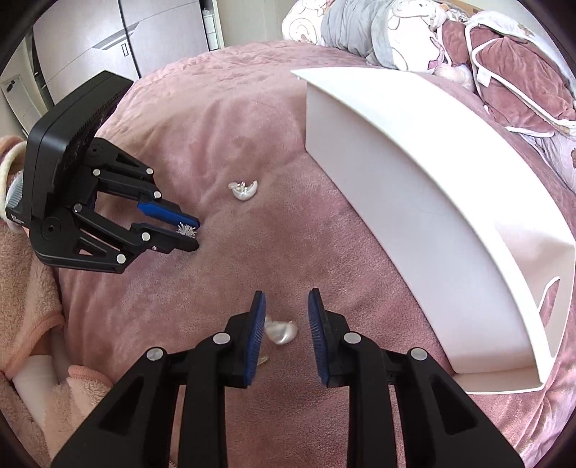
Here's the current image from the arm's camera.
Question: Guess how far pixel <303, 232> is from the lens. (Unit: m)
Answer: 0.191 m

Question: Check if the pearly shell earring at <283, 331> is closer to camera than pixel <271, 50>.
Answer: yes

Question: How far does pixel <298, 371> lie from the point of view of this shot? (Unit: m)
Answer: 0.131 m

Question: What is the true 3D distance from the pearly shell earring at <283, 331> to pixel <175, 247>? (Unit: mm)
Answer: 110 mm

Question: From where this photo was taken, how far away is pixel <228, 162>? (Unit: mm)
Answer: 229 mm

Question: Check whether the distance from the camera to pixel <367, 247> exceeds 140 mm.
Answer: yes

